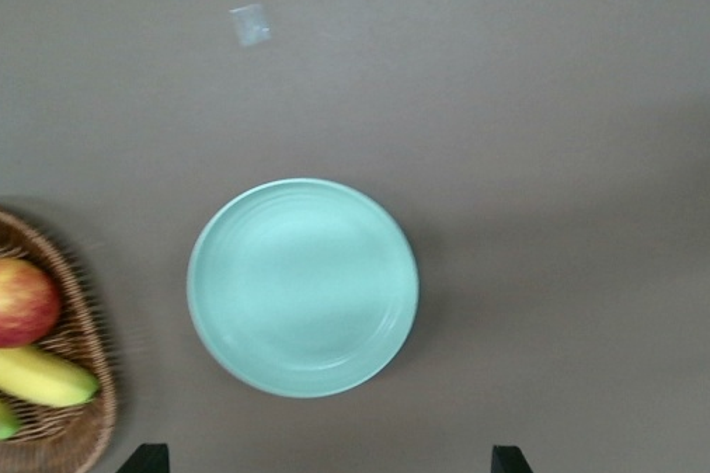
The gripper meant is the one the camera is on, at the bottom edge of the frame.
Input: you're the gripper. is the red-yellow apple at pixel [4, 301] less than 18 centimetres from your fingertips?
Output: No.
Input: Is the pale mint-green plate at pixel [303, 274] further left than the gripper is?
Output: Yes.
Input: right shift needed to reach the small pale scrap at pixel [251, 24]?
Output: No.
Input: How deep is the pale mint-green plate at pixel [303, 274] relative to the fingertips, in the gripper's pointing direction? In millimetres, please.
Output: 330 millimetres along the approach axis.
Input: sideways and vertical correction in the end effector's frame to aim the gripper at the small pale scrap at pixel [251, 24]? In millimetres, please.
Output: Move the gripper 85 millimetres left and 224 millimetres up.
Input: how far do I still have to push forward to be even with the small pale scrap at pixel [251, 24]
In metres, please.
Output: 0.302 metres forward.
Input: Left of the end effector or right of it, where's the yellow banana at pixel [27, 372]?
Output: That's left.
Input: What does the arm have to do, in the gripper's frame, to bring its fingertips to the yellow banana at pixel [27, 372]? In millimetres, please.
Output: Measured from the fingertips in the gripper frame, the yellow banana at pixel [27, 372] lies 280 millimetres left, 67 millimetres down and 291 millimetres forward.
